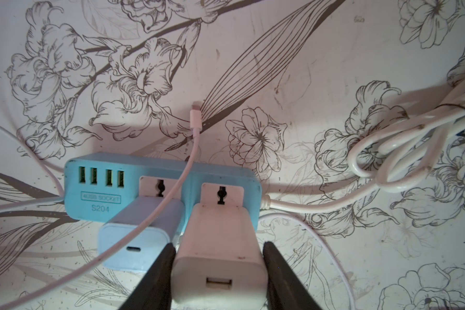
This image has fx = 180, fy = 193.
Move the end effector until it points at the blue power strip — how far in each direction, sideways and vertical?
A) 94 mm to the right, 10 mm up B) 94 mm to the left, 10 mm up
B) 94 mm to the left, 10 mm up

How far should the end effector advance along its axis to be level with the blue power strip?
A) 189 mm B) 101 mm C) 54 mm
C) 54 mm

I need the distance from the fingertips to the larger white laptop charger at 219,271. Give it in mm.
18 mm

